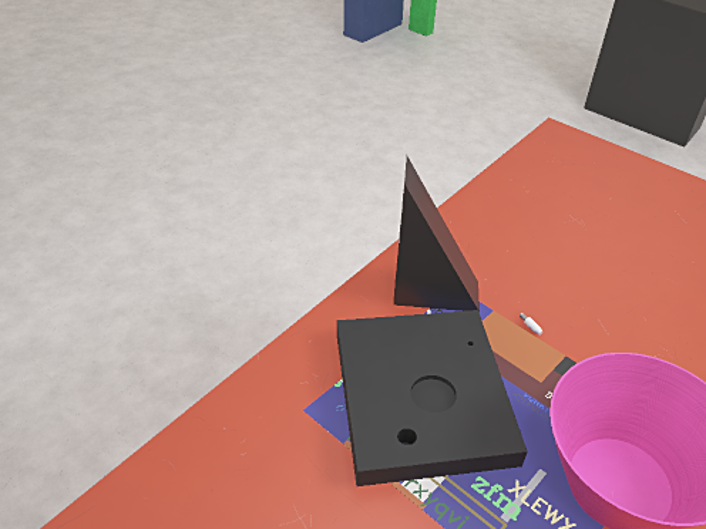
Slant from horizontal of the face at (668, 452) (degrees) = 66
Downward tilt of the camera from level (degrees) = 42
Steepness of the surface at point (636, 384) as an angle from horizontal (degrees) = 68
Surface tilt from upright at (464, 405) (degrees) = 90
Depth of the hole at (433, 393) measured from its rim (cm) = 0.6
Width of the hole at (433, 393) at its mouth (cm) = 4.4
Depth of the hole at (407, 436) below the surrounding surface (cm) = 2.3
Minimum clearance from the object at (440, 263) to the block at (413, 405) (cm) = 2.1
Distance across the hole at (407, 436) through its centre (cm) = 1.8
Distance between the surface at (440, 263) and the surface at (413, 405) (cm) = 16.2
